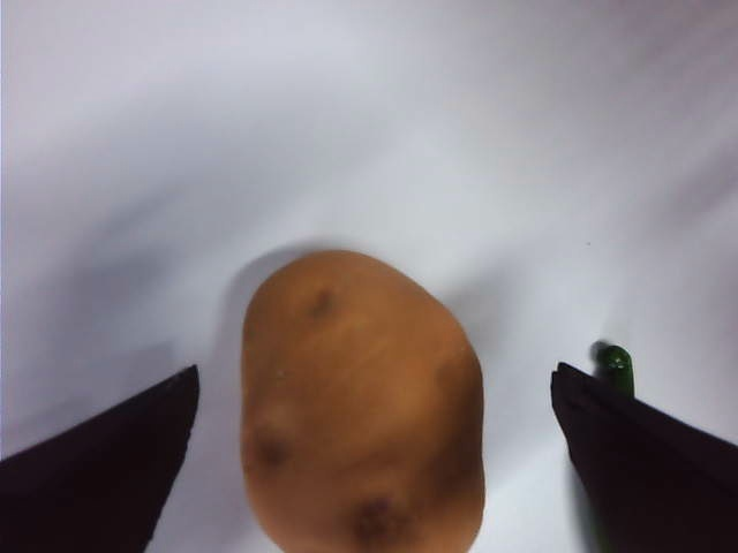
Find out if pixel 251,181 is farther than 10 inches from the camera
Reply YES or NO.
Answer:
NO.
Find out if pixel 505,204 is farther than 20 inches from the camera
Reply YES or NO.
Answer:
NO.
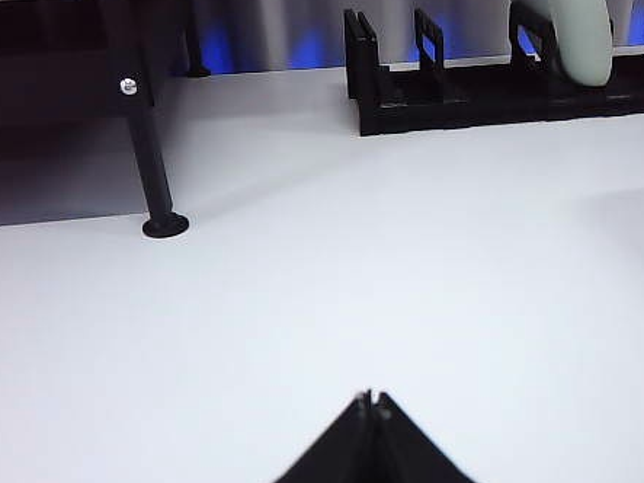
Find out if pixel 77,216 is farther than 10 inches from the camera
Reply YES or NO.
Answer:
YES.
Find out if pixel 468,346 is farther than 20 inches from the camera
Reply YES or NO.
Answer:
NO.
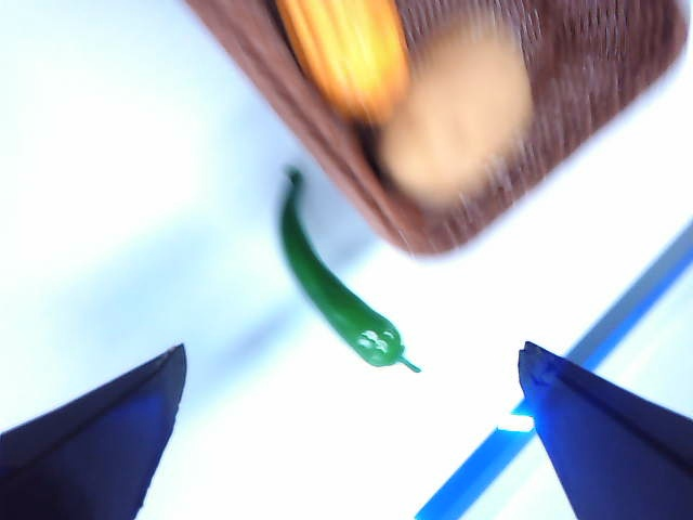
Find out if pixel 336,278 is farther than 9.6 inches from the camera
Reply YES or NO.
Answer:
YES.
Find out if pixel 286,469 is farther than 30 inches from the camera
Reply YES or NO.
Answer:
NO.
